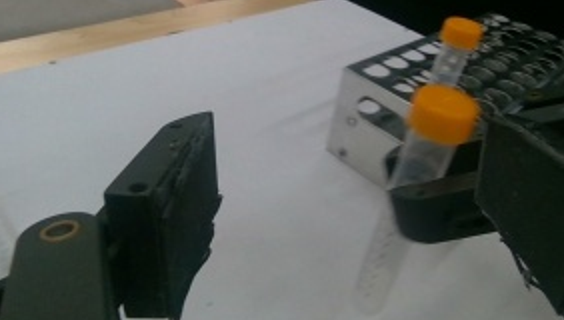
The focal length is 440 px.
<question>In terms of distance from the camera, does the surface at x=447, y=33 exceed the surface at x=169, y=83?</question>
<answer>no</answer>
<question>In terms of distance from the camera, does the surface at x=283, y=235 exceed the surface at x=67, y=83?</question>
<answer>no</answer>
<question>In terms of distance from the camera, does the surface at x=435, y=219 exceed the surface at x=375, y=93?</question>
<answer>no</answer>
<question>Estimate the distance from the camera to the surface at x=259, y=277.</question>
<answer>approximately 9.8 inches</answer>
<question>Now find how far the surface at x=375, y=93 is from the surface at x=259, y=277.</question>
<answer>approximately 5.4 inches</answer>
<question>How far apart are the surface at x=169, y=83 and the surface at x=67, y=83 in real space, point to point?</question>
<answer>approximately 3.3 inches</answer>
